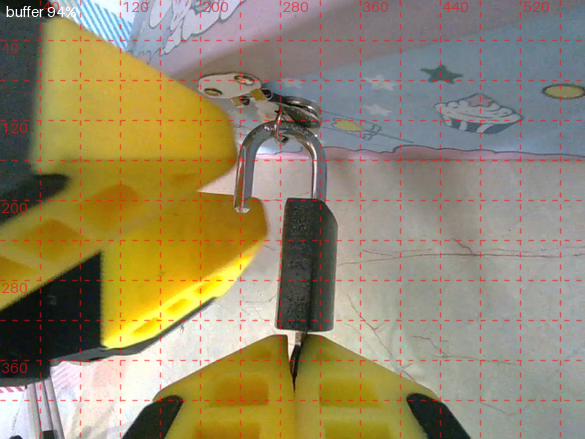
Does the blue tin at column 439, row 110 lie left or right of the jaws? Right, judging by the image.
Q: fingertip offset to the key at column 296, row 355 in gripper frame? 0.0 centimetres to the right, 1.1 centimetres up and 1.0 centimetres back.
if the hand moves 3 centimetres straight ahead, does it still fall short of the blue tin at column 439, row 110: no
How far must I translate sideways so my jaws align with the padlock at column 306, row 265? Looks like 0.3 centimetres to the right.
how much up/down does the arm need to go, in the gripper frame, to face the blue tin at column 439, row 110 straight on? 5.9 centimetres up.
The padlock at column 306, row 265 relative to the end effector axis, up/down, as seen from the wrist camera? Around 2.7 centimetres up, I think.
